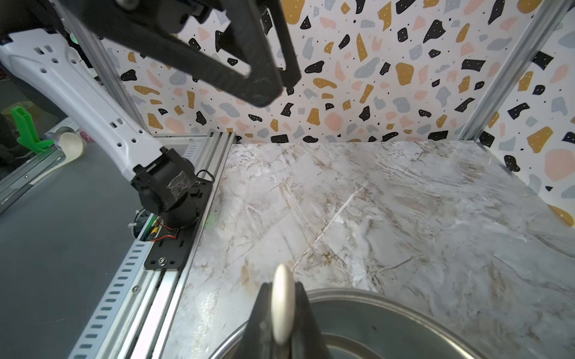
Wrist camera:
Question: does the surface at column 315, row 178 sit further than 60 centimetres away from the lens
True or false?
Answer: False

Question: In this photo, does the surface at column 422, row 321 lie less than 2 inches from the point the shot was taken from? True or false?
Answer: False

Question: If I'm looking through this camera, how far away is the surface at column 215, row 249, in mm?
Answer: 377 millimetres or so.

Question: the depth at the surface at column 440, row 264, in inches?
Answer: 13.5 inches or so.

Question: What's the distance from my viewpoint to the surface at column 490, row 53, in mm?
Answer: Close to 481 millimetres.

